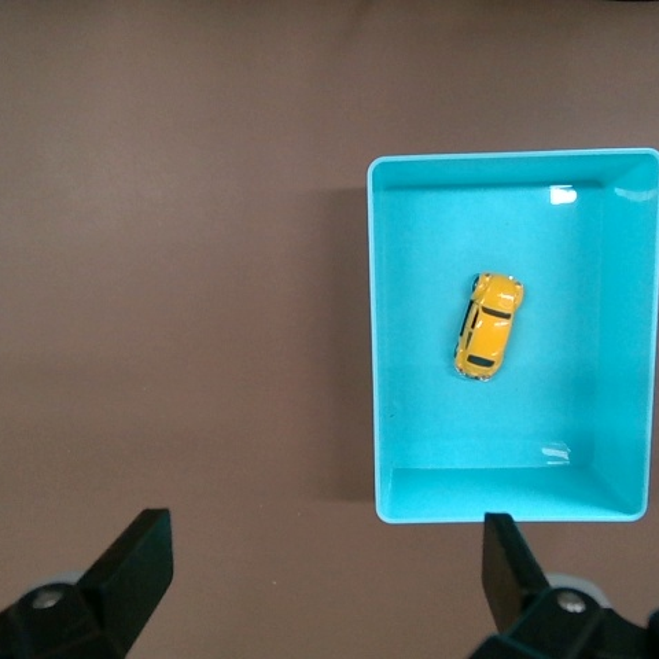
**which direction should the robot hand go, and how much, to face the turquoise bin near (376, 345) straight on**
right: 2.2 cm; up: 1.4 cm

**which direction should the robot hand go, and how much, to face the yellow beetle car near (488, 328) straight on**
right: 13.1 cm; up: 2.2 cm

**What's the camera's distance to the yellow beetle car near (488, 328)?**
about 51.4 cm

